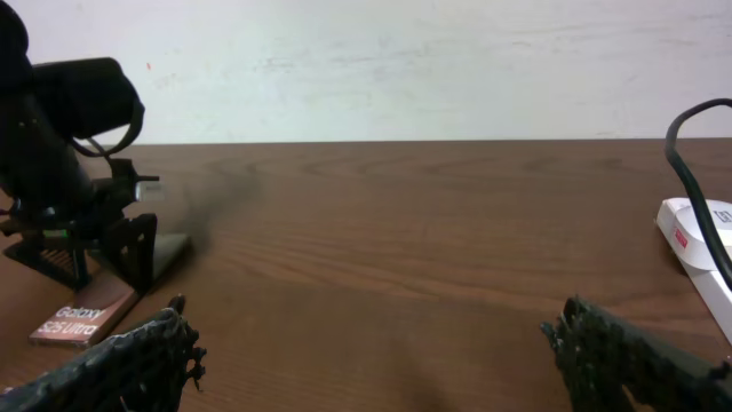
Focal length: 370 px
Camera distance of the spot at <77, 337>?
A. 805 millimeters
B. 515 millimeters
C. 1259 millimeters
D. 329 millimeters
D.
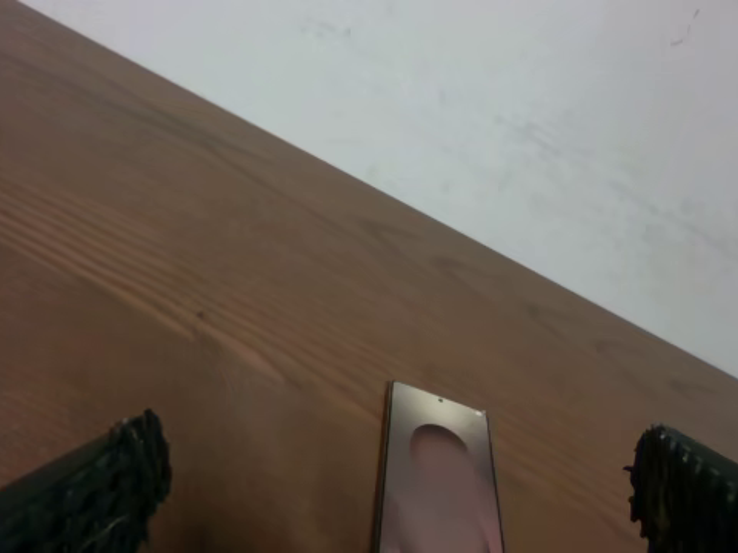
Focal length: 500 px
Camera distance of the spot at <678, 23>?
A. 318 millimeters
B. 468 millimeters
B.
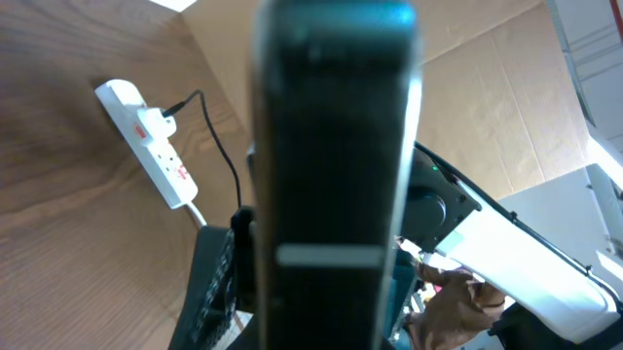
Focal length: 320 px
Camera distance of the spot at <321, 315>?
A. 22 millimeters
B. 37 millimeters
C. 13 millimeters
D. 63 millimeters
D.
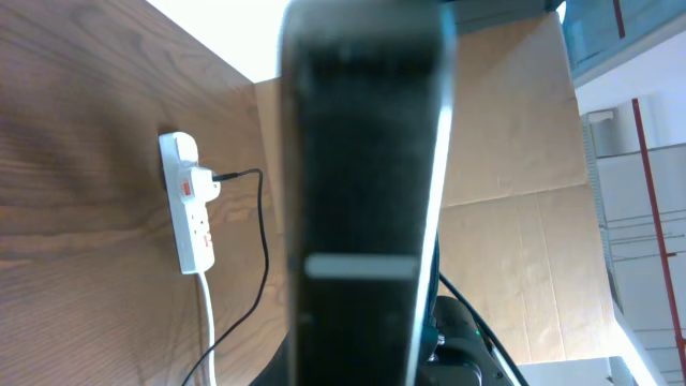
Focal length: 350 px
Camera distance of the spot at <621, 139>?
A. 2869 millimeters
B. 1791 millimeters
A.
